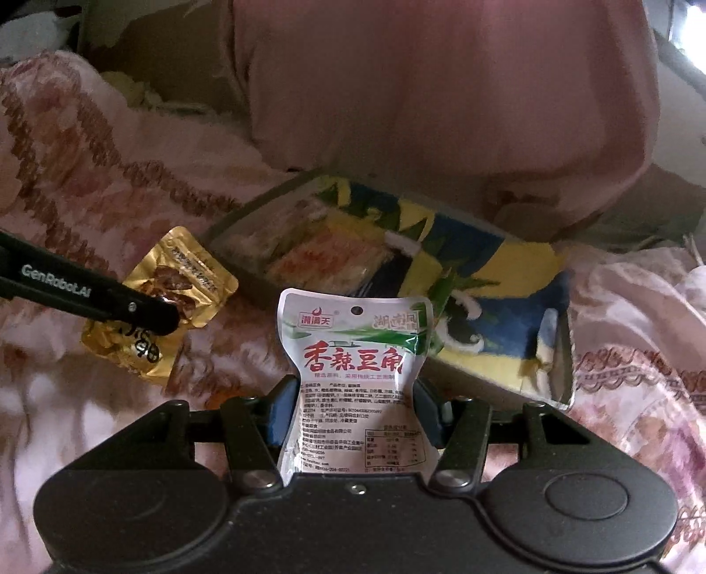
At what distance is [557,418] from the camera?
78mm

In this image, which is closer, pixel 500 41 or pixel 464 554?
pixel 464 554

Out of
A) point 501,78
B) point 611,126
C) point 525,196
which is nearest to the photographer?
point 611,126

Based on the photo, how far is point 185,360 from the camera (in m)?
0.219

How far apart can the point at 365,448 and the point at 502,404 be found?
0.454 ft

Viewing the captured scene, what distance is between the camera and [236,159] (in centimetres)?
46.9

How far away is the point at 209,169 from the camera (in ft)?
1.379

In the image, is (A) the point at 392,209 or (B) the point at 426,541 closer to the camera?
(B) the point at 426,541

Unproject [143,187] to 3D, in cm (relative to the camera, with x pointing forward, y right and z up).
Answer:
(36.5, -29.3, 16.1)

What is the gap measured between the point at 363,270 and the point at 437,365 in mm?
107

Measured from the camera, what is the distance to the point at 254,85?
0.507m

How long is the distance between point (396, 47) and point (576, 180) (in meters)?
0.387

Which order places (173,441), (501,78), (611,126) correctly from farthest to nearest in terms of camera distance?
(501,78), (611,126), (173,441)

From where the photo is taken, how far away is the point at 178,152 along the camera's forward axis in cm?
44.7

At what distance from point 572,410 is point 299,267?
28.3cm

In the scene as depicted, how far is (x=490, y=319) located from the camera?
0.313m

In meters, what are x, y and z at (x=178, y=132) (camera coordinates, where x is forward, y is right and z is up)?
(0.505, -0.343, 0.330)

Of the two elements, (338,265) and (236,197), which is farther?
(236,197)

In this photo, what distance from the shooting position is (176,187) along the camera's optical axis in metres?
0.378

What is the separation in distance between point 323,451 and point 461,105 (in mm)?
560

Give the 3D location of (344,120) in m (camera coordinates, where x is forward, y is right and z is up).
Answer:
(0.570, -0.023, 0.356)

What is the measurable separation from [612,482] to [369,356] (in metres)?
0.128

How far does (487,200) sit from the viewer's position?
0.581m
